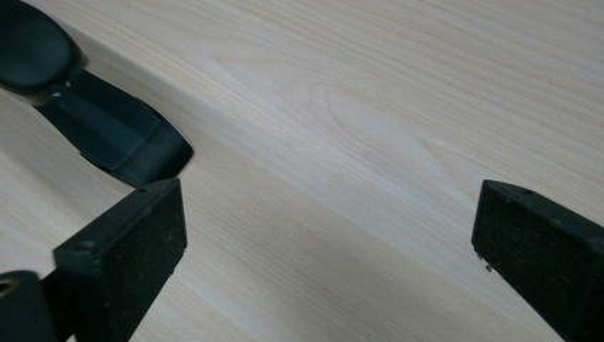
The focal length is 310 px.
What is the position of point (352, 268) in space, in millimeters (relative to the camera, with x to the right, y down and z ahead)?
(28, 54, 170)

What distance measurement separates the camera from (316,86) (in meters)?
0.216

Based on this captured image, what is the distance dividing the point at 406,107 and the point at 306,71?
74 mm

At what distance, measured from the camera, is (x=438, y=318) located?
0.160 m

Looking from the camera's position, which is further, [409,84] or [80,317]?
[409,84]

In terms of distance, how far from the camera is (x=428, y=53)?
0.223 m

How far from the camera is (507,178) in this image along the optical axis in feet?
0.608

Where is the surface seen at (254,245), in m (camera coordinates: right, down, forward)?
(-0.027, 0.043, 0.177)

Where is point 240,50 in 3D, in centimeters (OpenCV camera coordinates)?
(-4.6, -9.0, 23.1)

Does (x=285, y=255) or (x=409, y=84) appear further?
(x=409, y=84)

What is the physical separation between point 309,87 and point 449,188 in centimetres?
11.2

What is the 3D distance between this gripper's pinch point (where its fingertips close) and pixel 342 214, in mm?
74

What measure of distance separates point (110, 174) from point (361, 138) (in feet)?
0.515

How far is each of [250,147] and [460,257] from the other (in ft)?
0.459

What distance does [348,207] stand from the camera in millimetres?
183

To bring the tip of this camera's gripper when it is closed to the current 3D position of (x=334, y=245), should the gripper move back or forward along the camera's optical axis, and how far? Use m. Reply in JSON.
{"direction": "forward", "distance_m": 0.063}

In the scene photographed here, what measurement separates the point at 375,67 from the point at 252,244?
147mm

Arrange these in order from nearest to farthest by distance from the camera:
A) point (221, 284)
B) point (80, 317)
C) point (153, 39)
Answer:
point (80, 317) < point (221, 284) < point (153, 39)

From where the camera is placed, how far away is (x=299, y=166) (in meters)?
0.194

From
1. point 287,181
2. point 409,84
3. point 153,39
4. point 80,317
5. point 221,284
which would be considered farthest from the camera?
point 153,39

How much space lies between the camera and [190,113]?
0.698ft

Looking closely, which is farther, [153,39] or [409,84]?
[153,39]

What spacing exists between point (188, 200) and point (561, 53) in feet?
0.899

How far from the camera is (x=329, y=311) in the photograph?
0.535 feet

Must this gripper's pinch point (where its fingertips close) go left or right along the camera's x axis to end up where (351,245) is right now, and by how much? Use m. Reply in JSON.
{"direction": "right", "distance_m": 0.019}

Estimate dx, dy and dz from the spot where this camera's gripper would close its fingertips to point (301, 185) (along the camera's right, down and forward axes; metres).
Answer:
(-0.009, 0.003, 0.077)

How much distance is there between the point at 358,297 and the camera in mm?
165
